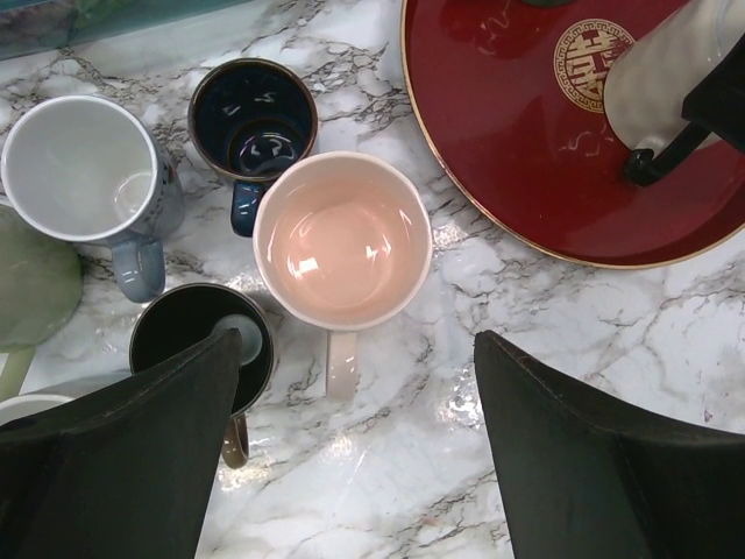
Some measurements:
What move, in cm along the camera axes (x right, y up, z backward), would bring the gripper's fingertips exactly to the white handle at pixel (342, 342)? [-1.0, -1.0, -7.9]
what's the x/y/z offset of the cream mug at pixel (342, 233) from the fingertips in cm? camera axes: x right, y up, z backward [-1.6, 5.3, -15.8]
